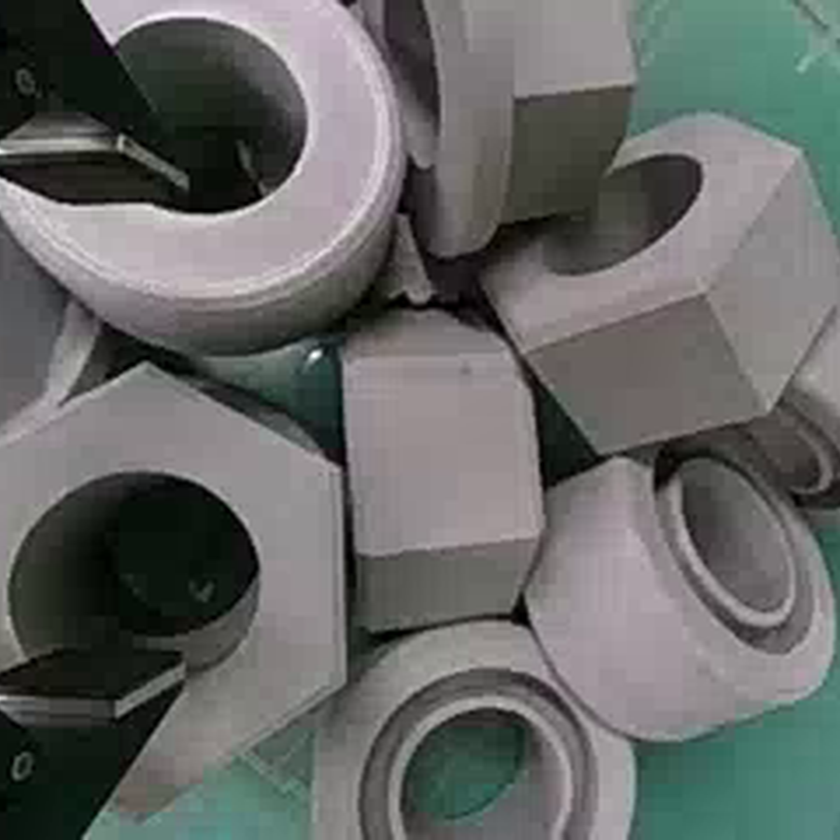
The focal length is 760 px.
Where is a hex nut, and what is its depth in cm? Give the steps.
Location: (666, 295)
Opposite edges: (551, 391), (813, 187)
Apparent span = √((813 − 551)² + (391 − 187)²) = 332 px
Actual span ≈ 8.4 cm
Distance = focal length × actual span / apparent span = 760 × 8.4 / 332 = 19.2 cm
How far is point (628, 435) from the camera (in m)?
0.212
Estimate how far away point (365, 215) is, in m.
0.193
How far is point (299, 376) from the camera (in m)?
0.266
